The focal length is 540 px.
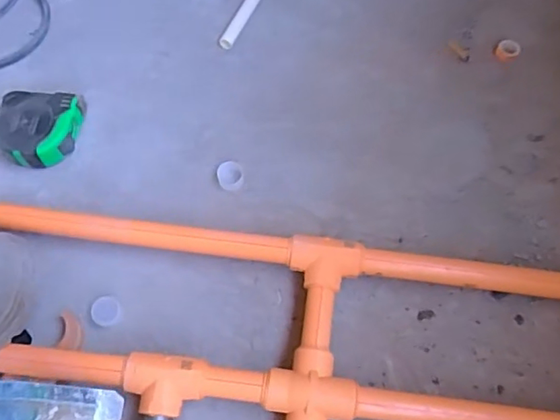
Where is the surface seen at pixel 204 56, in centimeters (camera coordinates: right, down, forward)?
(-9.0, -18.4, 64.6)

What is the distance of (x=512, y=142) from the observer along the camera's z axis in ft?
1.951

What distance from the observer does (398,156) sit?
1.937 feet

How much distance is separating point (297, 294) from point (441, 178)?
0.202 m

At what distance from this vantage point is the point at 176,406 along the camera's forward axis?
445 millimetres

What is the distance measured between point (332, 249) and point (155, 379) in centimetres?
19.1

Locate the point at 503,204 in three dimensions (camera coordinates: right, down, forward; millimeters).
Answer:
(235, -6, 569)

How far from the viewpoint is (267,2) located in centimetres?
67.4

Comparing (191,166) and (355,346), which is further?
(191,166)

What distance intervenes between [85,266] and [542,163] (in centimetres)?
49.1

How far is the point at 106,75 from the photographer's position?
634mm

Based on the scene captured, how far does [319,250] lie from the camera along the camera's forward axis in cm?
50.0

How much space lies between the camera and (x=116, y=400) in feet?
1.039

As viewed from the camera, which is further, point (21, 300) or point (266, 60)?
point (266, 60)

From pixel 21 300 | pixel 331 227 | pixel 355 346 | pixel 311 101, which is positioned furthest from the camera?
pixel 311 101

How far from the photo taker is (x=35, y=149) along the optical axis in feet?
1.832

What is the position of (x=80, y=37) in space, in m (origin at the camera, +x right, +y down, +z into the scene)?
(-0.242, -0.209, 0.655)

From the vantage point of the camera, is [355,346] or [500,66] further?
[500,66]

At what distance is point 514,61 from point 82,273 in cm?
53.7

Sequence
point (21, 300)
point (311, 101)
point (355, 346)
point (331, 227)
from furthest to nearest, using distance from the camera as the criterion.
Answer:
1. point (311, 101)
2. point (331, 227)
3. point (355, 346)
4. point (21, 300)

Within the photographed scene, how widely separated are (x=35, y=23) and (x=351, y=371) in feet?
1.794

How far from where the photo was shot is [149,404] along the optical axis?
439 mm

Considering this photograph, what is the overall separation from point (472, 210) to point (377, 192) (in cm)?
10.0
